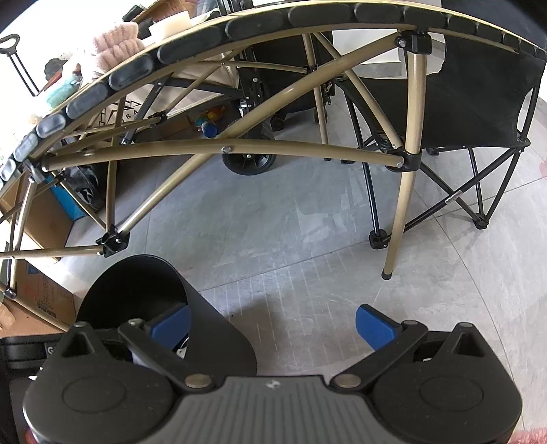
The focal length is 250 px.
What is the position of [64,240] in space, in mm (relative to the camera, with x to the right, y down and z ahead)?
(-955, -28, 859)

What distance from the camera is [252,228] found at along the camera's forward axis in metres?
0.66

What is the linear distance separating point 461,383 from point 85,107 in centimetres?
18.6

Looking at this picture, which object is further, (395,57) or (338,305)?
(395,57)

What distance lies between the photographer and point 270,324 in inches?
20.02

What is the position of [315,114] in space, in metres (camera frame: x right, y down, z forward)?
(0.153, -0.500, 0.862)

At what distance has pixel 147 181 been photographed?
927 mm

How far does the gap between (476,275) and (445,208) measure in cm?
20.2

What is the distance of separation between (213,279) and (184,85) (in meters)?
0.52

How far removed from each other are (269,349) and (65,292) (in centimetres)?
72.9

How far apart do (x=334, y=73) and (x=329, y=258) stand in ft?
1.40

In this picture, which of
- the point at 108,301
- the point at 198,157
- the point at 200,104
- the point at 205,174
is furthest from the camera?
the point at 205,174

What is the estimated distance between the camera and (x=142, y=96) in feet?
1.82

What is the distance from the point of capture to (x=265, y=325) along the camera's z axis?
50.9 centimetres

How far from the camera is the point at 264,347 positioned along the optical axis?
484 millimetres

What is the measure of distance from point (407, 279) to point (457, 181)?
1.270 ft

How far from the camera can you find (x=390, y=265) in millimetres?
460

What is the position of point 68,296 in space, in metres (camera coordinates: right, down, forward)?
(-0.710, 0.173, 0.649)

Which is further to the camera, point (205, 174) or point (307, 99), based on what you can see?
point (205, 174)

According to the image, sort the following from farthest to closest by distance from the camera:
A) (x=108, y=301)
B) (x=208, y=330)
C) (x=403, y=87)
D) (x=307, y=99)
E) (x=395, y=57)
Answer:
(x=395, y=57) → (x=307, y=99) → (x=403, y=87) → (x=108, y=301) → (x=208, y=330)

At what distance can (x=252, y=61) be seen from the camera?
507 mm

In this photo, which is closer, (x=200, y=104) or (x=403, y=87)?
(x=403, y=87)

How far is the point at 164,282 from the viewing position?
35.9 cm
